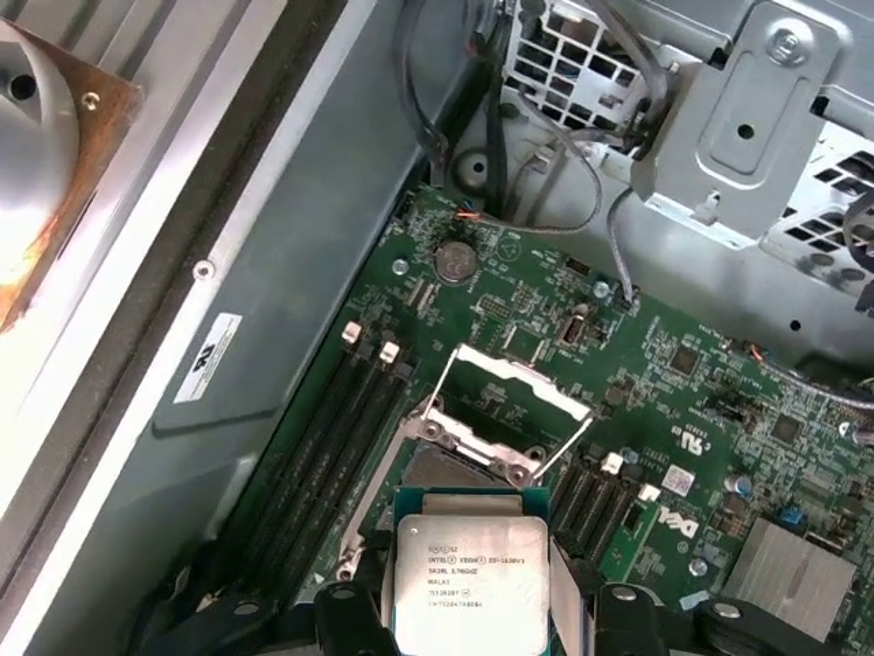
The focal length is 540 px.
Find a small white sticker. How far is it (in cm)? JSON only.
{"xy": [226, 324], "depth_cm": 16.4}
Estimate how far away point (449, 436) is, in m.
0.262
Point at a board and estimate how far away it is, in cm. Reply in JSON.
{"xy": [653, 369], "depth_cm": 26.6}
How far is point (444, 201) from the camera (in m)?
0.276
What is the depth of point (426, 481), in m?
0.263
